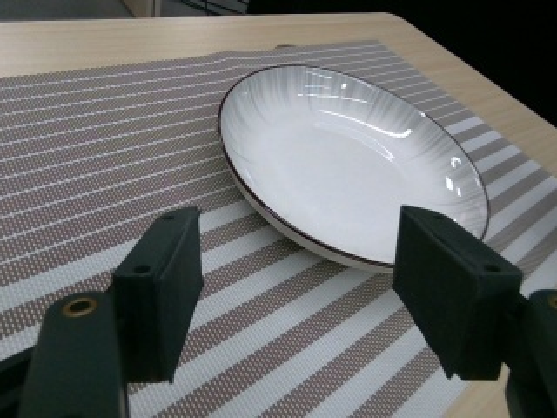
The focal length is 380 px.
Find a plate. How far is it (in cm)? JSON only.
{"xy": [347, 157], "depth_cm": 28.3}
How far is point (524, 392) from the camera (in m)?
0.06
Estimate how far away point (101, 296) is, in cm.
6.9
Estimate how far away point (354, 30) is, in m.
0.46
